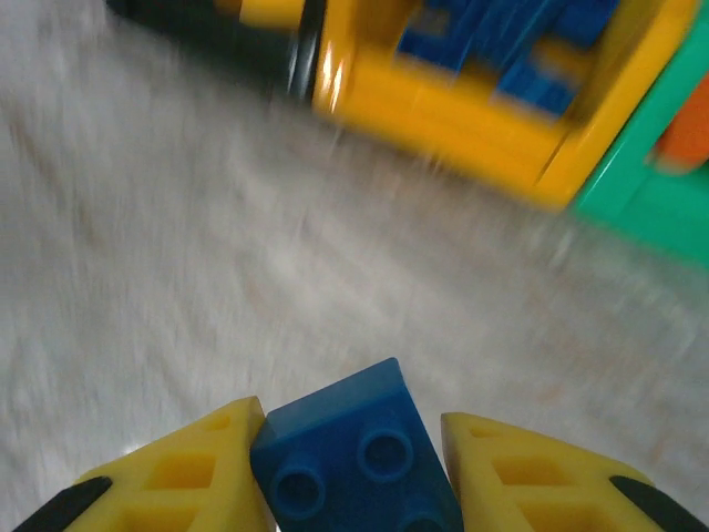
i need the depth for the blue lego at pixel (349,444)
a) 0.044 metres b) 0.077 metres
b) 0.077 metres
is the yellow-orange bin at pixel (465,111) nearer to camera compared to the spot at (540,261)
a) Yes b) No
a) Yes
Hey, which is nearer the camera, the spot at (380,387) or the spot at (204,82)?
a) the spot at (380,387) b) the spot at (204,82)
a) the spot at (380,387)
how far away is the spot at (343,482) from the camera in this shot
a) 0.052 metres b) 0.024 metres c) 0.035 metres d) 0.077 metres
d) 0.077 metres
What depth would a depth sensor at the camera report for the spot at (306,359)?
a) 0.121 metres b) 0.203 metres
b) 0.203 metres
